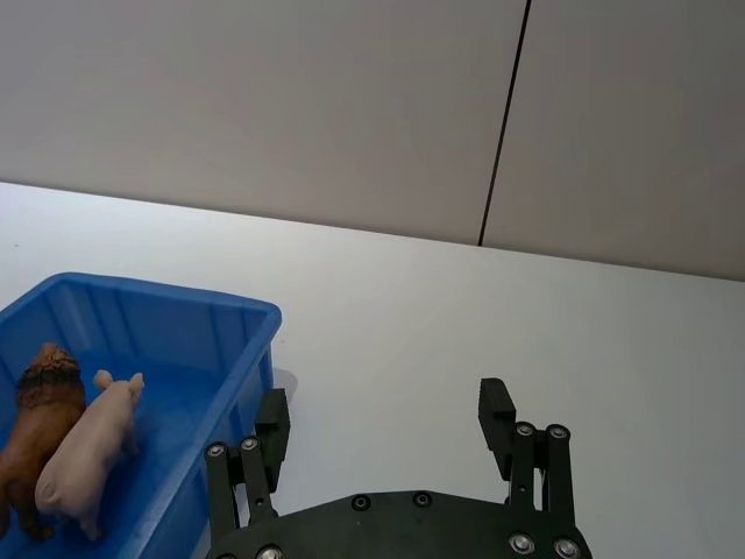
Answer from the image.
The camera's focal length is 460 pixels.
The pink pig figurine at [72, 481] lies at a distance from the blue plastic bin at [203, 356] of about 5.1 inches.
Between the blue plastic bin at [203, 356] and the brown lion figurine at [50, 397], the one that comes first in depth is the brown lion figurine.
